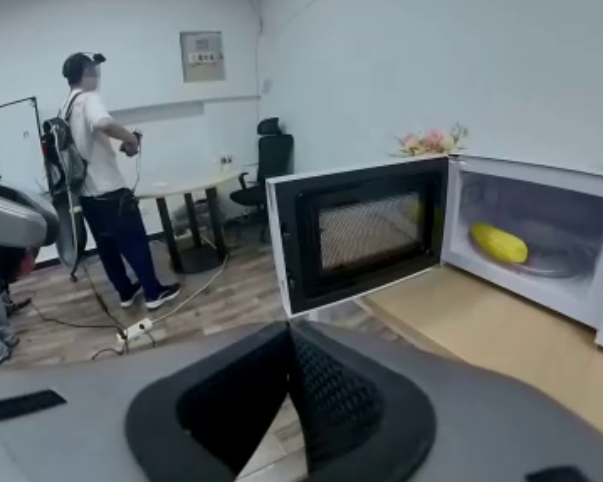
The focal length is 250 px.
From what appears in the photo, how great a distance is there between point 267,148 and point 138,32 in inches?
72.26

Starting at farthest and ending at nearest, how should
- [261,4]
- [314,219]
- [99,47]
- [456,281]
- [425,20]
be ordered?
1. [261,4]
2. [99,47]
3. [425,20]
4. [456,281]
5. [314,219]

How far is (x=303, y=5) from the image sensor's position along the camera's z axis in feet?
5.303

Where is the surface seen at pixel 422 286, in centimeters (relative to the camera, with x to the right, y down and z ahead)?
(24.2, 9.6, 49.2)

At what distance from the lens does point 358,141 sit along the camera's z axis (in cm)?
171.5

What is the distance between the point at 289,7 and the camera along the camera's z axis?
1.758 m

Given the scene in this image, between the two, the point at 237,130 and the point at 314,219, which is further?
the point at 237,130

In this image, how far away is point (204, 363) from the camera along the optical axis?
76 mm

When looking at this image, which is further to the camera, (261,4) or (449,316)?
(261,4)

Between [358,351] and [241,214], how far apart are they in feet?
9.600

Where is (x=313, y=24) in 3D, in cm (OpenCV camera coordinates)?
(11.7, -176.4, 161.9)

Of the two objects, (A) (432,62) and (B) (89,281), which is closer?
(A) (432,62)

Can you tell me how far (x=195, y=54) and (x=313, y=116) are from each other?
1.473m

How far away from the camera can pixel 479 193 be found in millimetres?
568

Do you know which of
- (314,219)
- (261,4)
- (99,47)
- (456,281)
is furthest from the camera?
(261,4)

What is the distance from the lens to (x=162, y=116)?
84.44 inches

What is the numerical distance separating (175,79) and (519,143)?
2826 millimetres

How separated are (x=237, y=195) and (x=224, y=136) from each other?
0.730 meters

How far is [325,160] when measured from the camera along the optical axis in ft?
6.972

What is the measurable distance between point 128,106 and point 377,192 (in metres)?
2.625

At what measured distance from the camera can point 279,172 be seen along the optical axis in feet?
8.892

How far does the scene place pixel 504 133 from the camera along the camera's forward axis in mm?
897

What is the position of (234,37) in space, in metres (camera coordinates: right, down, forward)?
(-0.742, -2.227, 2.190)
